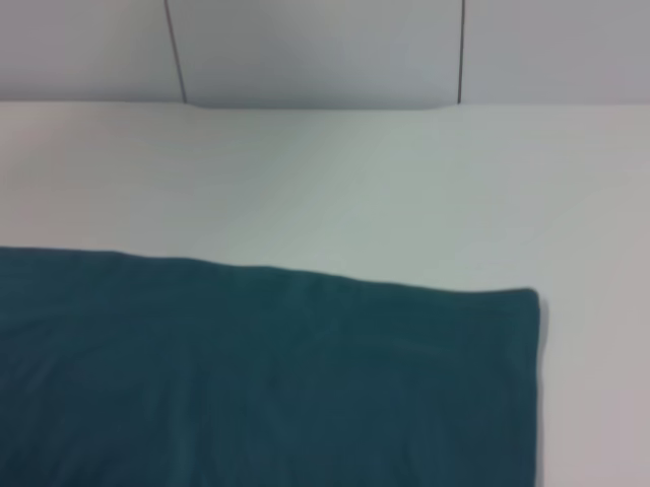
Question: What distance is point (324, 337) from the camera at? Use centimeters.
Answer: around 42.6 centimetres

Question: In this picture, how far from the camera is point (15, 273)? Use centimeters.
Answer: around 52.9 centimetres

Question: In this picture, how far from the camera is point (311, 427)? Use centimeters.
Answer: around 35.8 centimetres

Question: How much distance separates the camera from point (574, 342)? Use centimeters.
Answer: around 40.7 centimetres

